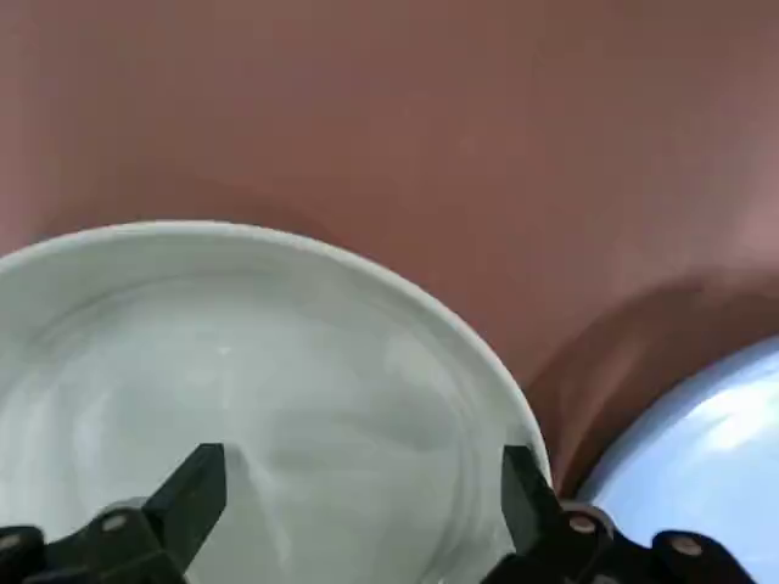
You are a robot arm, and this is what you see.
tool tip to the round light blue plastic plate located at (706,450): 12.0 cm
